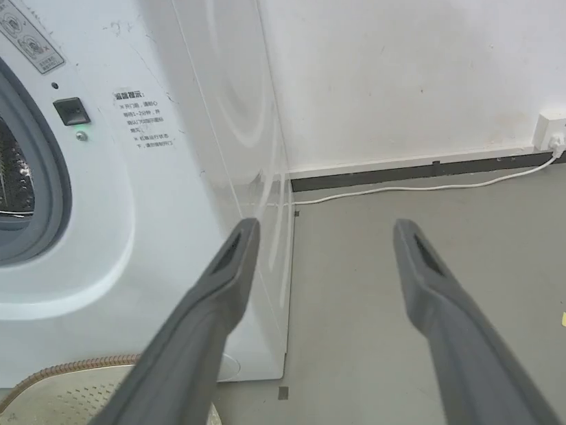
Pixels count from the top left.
[request] How far does the spot at (444, 77) lie from the point of view of this shot (cm)? Just the number.
[reply] 72.7
[request] Checking: how far is the spot at (366, 393) from the spot at (84, 281) (cm)? Just the number.
[reply] 43.3
[request] Along the viewing direction, how far away is the spot at (333, 6) (cm)? Just the number.
[reply] 66.2
